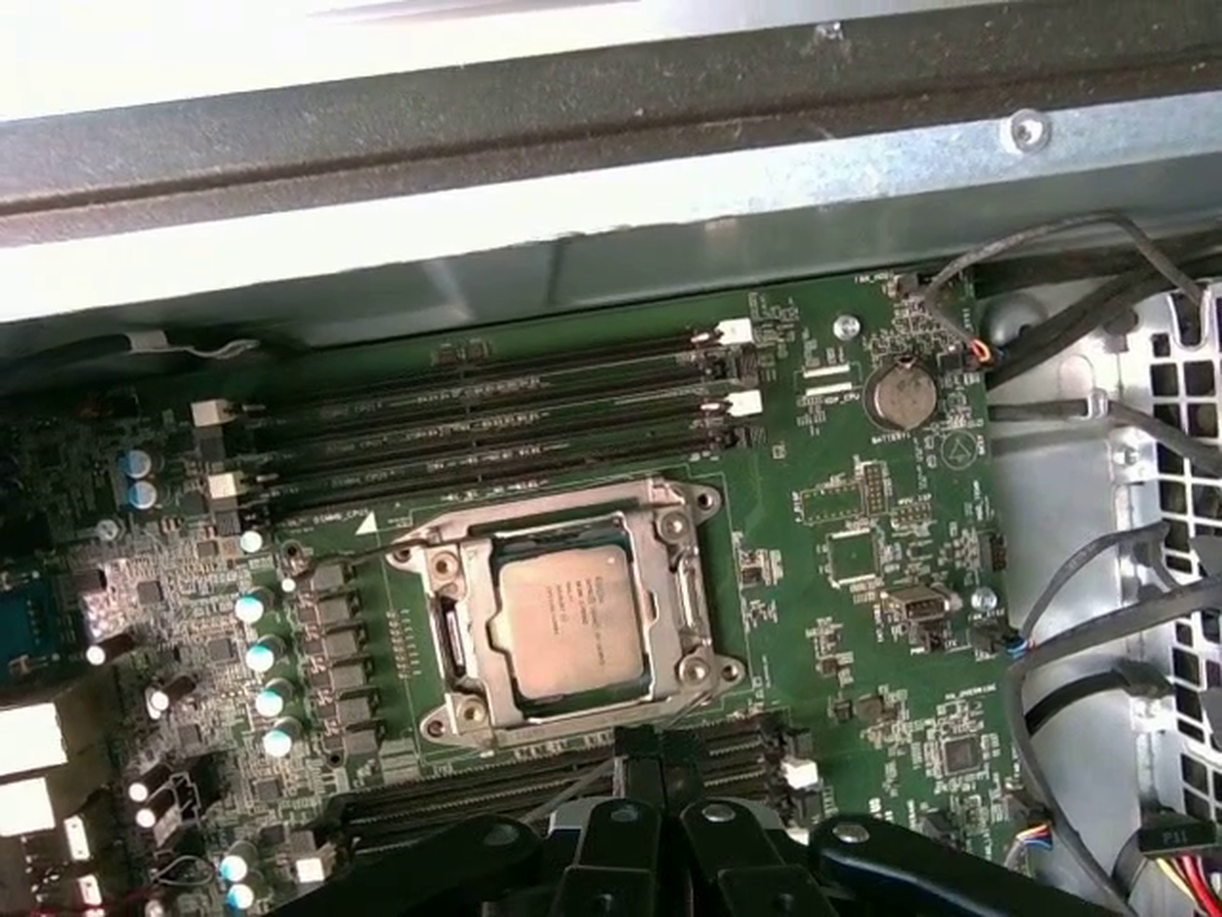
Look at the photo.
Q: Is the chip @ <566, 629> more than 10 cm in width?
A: no
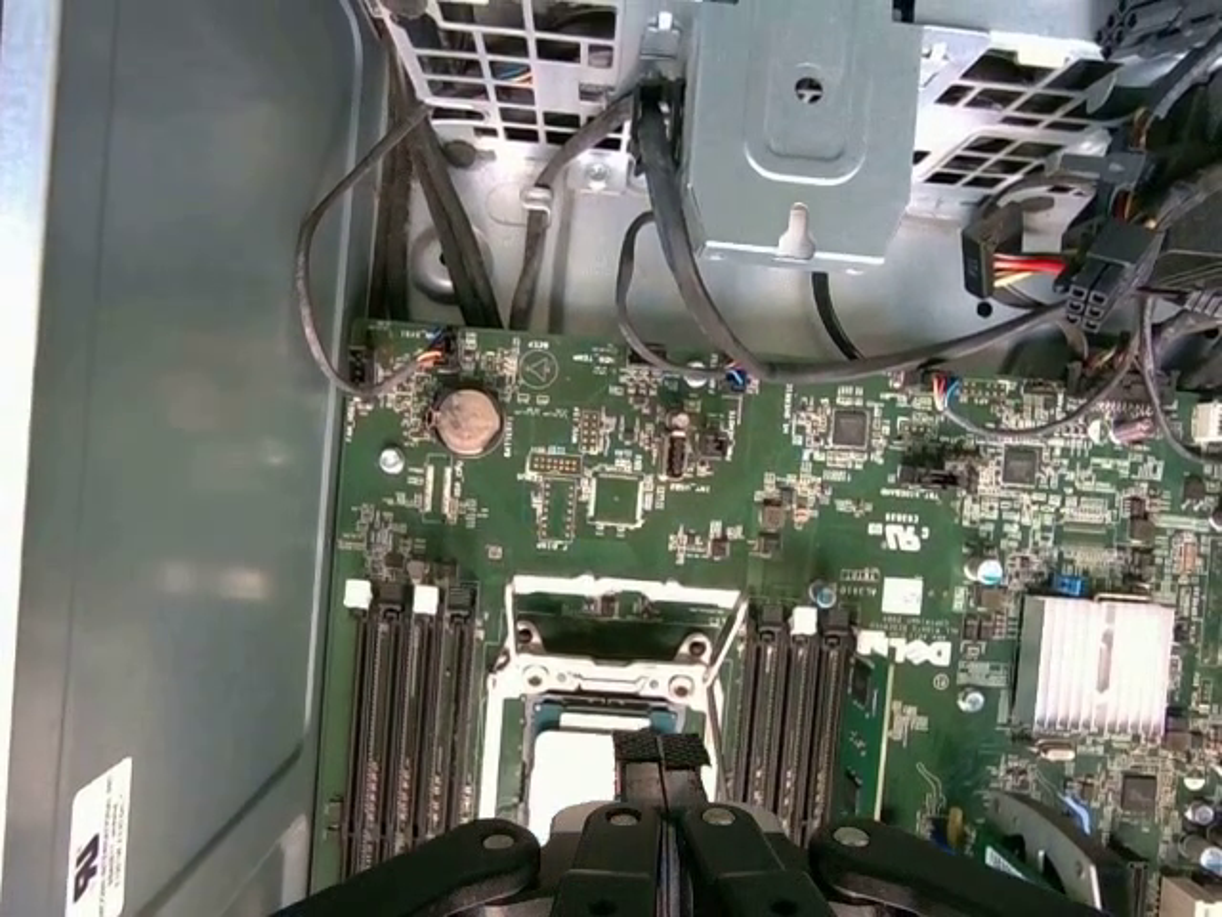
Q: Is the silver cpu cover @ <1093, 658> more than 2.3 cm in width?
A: yes
